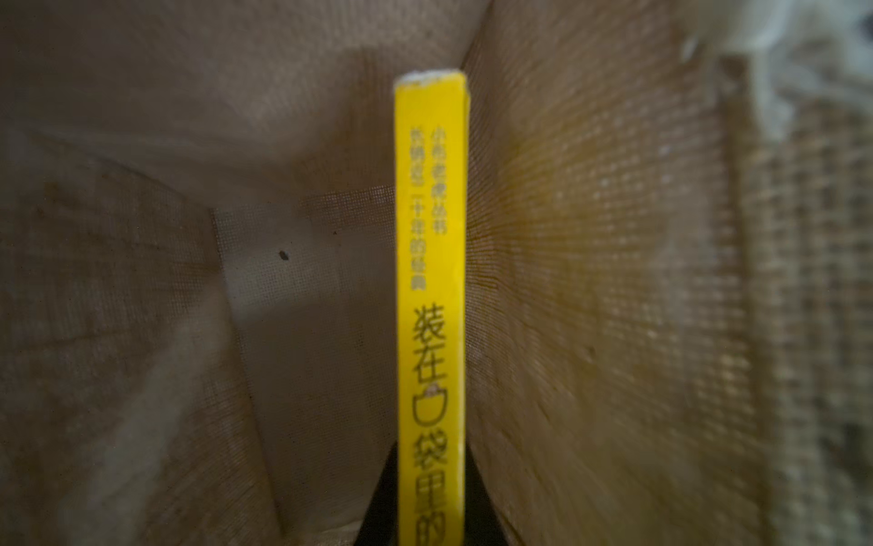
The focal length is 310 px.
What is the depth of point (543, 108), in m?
0.063
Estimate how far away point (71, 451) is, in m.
0.082
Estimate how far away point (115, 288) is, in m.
0.100
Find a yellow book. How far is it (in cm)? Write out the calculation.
Pixel: (432, 99)
Endpoints: (397, 308), (464, 308)
Span in pixels = 464 - 397 = 67 px
True span ≈ 1.2 cm
Depth = focal length * true span / span in pixels = 310 * 1.2 / 67 = 5.6 cm
